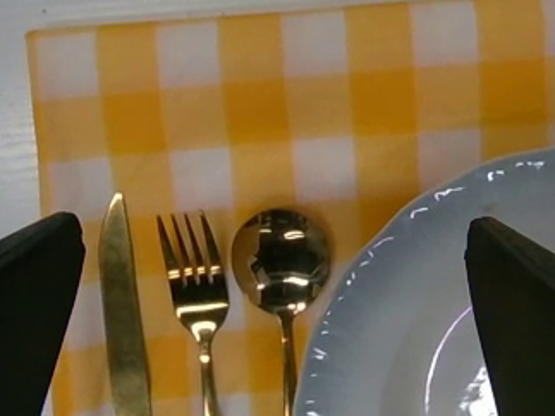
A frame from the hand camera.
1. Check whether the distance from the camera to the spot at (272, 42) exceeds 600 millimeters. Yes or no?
no
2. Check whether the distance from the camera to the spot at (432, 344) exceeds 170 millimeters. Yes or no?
yes
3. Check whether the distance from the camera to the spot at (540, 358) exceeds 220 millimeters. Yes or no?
no
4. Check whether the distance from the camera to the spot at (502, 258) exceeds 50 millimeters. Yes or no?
yes
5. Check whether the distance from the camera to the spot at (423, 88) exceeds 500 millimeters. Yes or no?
no
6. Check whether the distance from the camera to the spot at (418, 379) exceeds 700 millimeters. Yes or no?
no
